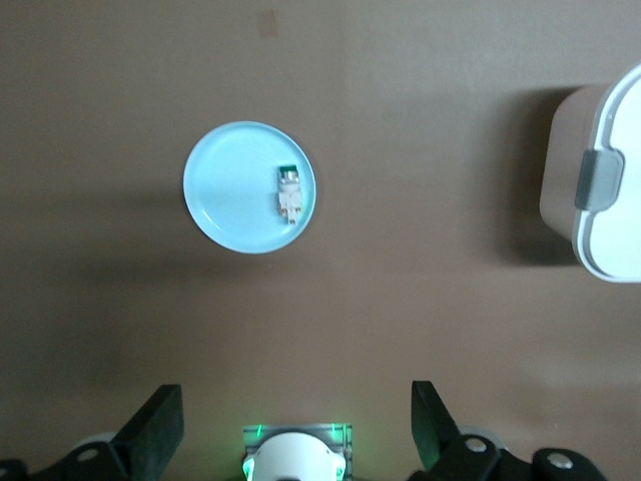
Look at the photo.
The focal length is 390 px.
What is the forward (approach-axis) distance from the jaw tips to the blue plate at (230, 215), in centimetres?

Approximately 40.9 centimetres

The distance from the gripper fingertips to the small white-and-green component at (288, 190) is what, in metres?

Approximately 0.388 metres

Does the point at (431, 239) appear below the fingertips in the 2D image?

No

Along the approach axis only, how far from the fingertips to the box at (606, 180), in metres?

Approximately 0.248 metres

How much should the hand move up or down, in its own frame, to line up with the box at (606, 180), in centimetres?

10.8 centimetres up

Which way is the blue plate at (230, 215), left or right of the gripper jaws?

Left

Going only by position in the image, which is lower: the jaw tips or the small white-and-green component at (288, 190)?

The jaw tips

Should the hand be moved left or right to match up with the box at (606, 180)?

Right

